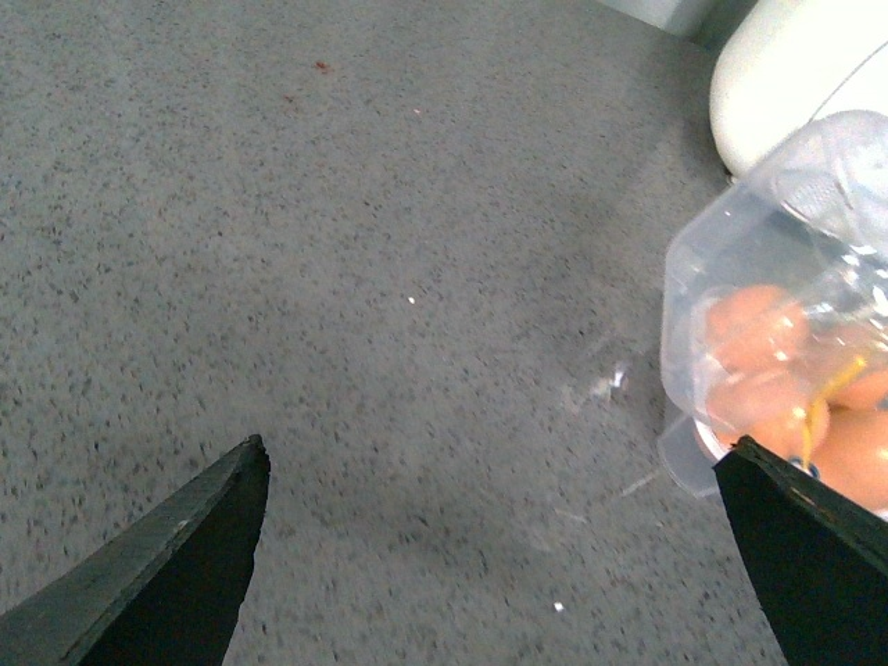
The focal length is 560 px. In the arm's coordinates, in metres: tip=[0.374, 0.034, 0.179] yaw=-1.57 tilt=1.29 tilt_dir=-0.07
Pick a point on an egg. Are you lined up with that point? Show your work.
Egg: pixel (849, 461)
Going straight down, the gripper lands at: (384, 636)
Offset right in the image ≈ 0.178 m
Offset up in the image ≈ 0.064 m
Image right, in the arm's axes = (cos(yaw), sin(yaw)) = (cos(-1.57), sin(-1.57)) = (0.001, -1.000)
Image up, in the arm's axes = (-sin(yaw), cos(yaw)) = (1.000, 0.001)
Move = offset right × image right + offset up × image up = 0.178 × (0.001, -1.000) + 0.064 × (1.000, 0.001) = (0.064, -0.178) m
Goal = tip + move = (0.374, 0.034) + (0.064, -0.178) = (0.438, -0.144) m
Distance to move = √(0.064² + (-0.178)²) = 0.189 m
Lined up (within 0.02 m)? 0.189 ≥ 0.02, so no
